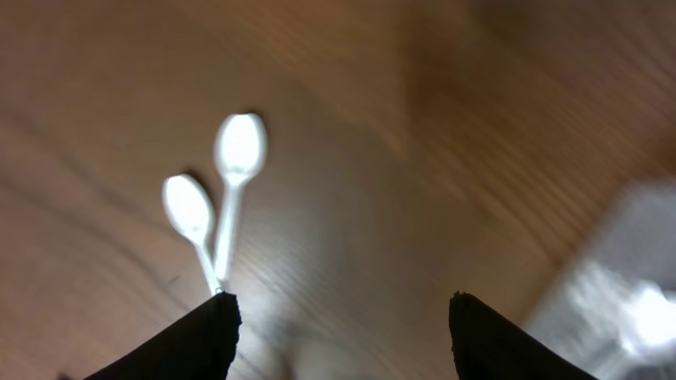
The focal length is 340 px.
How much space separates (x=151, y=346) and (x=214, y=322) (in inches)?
0.74

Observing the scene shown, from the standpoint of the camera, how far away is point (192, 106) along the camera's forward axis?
0.33 metres

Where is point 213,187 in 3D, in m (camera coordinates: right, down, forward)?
(-0.124, -0.003, 0.336)

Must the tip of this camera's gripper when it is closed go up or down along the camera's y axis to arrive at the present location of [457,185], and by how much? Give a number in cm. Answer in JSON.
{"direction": "up", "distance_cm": 3.9}

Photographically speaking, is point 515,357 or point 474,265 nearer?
point 515,357

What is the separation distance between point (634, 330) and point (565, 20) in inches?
11.99

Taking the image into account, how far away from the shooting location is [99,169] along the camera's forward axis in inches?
13.31

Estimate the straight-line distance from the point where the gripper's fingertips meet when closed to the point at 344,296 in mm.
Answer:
253

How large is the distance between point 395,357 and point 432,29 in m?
0.32

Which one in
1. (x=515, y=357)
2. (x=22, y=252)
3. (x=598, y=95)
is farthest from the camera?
(x=22, y=252)

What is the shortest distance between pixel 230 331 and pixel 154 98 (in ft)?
1.01

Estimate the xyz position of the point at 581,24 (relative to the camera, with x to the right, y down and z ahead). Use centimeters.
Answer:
(22.5, -15.5, 31.6)

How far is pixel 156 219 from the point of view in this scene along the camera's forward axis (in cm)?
33.9

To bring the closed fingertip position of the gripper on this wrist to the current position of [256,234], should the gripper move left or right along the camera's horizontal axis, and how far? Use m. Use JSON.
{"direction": "left", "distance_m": 0.082}

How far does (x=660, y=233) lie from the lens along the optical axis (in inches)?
12.72

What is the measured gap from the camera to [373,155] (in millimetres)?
329

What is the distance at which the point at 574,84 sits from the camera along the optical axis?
32.0 cm

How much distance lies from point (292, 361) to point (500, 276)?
0.22 metres

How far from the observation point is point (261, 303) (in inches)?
13.44

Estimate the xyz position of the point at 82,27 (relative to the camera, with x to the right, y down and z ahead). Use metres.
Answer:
(-0.251, -0.159, 0.331)

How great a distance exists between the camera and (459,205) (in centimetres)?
33.0

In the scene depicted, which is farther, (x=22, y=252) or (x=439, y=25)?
(x=22, y=252)

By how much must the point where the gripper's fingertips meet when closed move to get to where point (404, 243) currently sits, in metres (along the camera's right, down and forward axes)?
(0.062, 0.017, 0.238)

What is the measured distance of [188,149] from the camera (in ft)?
1.10

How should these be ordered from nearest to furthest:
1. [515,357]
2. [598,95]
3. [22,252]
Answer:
1. [515,357]
2. [598,95]
3. [22,252]

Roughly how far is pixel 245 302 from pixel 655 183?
412 mm
